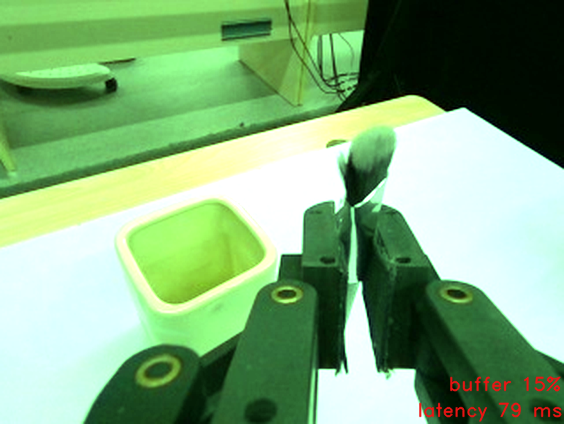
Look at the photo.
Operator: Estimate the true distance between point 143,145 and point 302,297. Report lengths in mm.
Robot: I get 1533mm.
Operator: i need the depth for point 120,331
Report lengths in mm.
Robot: Estimated at 308mm.
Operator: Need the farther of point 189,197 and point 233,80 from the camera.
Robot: Point 233,80 is deeper.
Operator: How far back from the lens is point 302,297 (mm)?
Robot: Estimated at 70mm.
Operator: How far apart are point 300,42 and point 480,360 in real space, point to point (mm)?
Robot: Best guess: 1734mm.
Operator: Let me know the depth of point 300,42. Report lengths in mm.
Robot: Maybe 1622mm.
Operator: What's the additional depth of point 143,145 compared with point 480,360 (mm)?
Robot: 1434mm, approximately.
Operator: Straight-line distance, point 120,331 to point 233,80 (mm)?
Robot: My estimate is 1803mm.
